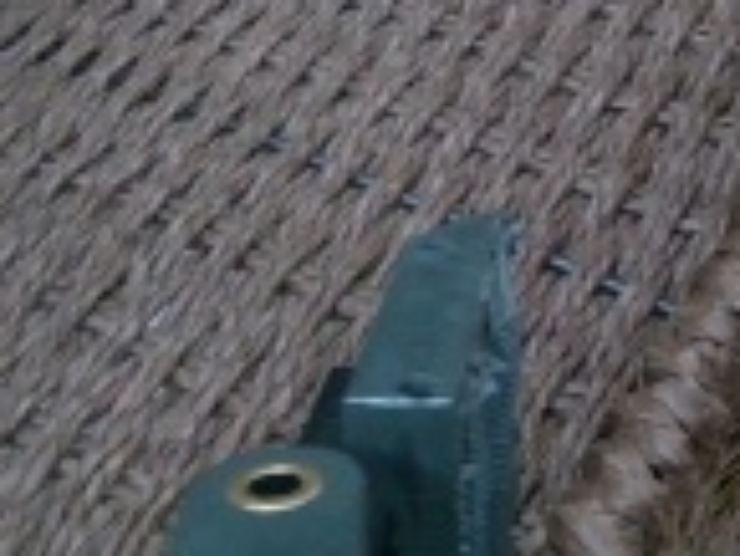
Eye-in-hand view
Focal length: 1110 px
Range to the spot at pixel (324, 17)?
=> Seen from the camera, the spot at pixel (324, 17) lies at a depth of 10.5 inches.
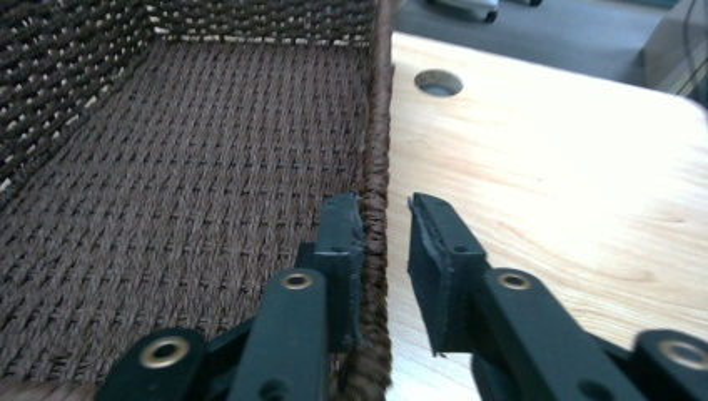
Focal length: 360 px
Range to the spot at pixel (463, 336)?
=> Seen from the camera, the spot at pixel (463, 336) lies at a depth of 3.2 inches.
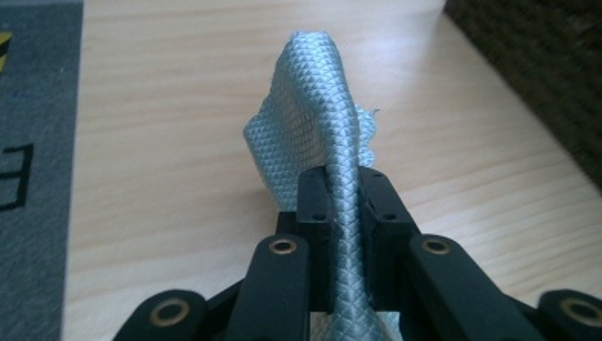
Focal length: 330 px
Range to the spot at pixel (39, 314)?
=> Seen from the camera, the spot at pixel (39, 314) lies at a depth of 26.7 inches.
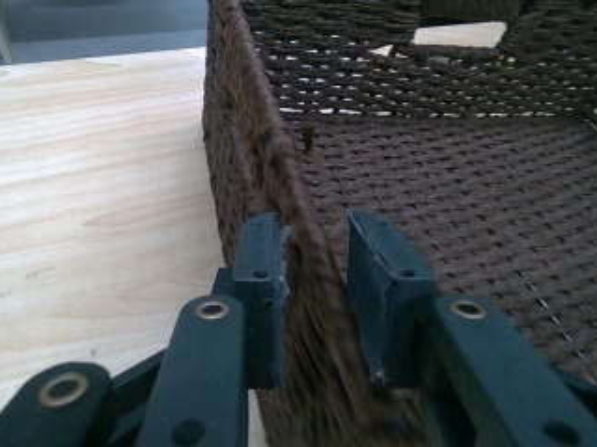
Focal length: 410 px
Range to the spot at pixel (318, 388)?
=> Seen from the camera, the spot at pixel (318, 388) lies at a depth of 3.6 inches.
